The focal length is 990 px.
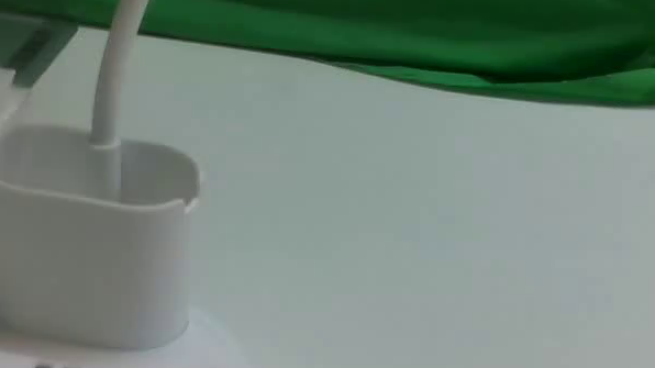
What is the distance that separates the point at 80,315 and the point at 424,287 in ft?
0.55

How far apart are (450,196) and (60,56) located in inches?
10.25

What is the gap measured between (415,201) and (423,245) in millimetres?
41

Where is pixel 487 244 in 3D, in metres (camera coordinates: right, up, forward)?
(0.075, -0.029, 0.474)

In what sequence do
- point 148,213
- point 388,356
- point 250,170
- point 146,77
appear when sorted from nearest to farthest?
point 148,213 → point 388,356 → point 250,170 → point 146,77

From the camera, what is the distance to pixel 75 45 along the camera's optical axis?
0.63 meters

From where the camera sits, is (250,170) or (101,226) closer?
(101,226)

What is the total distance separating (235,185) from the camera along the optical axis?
493mm

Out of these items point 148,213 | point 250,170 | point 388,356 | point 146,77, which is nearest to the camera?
point 148,213

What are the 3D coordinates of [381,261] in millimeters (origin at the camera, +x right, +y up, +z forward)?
(25, -35, 448)

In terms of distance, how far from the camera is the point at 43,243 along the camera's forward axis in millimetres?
309

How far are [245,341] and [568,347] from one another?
13.3 centimetres

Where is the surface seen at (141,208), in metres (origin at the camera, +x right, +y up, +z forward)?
(-0.056, -0.007, 0.299)

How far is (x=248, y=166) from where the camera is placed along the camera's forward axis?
1.679ft

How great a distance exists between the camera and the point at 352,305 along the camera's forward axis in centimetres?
41.5

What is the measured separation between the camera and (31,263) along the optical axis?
0.31 meters

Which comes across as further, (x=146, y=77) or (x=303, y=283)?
(x=146, y=77)

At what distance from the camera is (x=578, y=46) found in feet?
2.10

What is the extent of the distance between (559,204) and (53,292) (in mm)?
289

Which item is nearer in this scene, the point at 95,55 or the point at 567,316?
the point at 567,316

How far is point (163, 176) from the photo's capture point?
324mm

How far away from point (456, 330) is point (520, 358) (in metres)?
0.03

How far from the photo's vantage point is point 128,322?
0.32 meters
